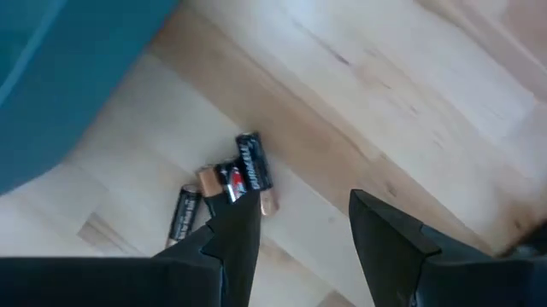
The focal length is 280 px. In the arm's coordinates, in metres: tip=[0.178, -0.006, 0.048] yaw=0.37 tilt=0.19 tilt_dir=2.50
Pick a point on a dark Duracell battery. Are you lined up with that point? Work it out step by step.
Dark Duracell battery: pixel (189, 200)
Where the gripper would land: (303, 166)
Gap right in the image: about -0.066 m
Gap up in the image: about -0.019 m
Image right, in the arm's axes = (cos(yaw), sin(yaw)) = (cos(0.37), sin(0.37)) = (0.932, 0.362)
Image up, in the arm's axes = (-sin(yaw), cos(yaw)) = (-0.362, 0.932)
Move = gap right * image right + gap up * image up = -0.066 * (0.932, 0.362) + (-0.019) * (-0.362, 0.932) = (-0.055, -0.042) m
New position = tip + move = (0.178, -0.006) + (-0.055, -0.042) = (0.123, -0.048) m
Length of the move = sqrt((-0.055)^2 + (-0.042)^2) = 0.069 m
Lined up (within 0.02 m)? 0.069 >= 0.02, so no
